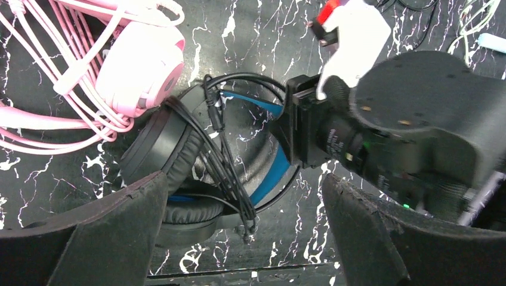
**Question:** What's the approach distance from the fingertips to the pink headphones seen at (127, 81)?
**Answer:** 102 millimeters from the fingertips.

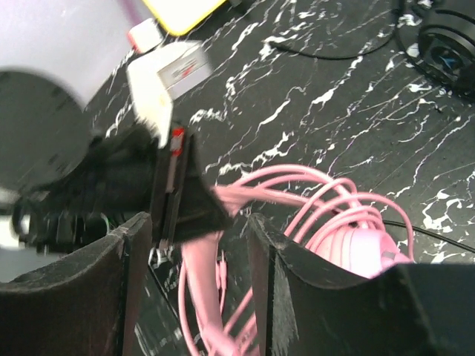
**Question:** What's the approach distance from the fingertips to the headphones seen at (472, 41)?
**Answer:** 176 millimeters from the fingertips.

